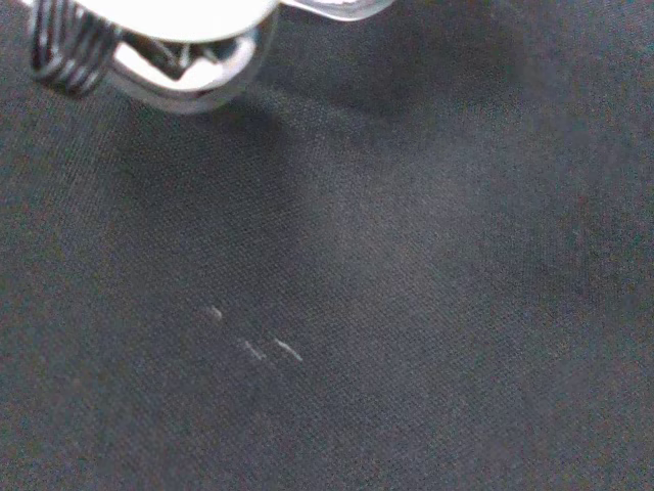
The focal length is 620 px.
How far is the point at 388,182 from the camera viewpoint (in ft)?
0.433

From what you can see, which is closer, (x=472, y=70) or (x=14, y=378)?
(x=14, y=378)

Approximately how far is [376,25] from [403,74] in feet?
0.048

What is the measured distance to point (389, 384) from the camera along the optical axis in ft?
0.375

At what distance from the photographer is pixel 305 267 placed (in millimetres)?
120

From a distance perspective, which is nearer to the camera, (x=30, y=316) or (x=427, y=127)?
(x=30, y=316)

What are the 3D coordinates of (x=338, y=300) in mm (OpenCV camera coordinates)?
(2, 10, 119)

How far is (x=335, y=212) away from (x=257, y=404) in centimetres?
4.1

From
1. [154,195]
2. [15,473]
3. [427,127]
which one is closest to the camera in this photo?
[15,473]

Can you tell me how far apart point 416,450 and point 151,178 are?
0.231 ft

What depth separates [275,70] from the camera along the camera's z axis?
13.7 centimetres

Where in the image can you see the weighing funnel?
(209, 86)

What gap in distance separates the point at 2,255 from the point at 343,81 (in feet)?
0.254

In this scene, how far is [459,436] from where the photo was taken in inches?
4.46

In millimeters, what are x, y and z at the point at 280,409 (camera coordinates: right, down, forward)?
(-9, 28, 108)

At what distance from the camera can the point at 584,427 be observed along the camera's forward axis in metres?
0.120

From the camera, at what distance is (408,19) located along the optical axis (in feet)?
0.498

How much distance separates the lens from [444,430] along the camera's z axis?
11.3 centimetres
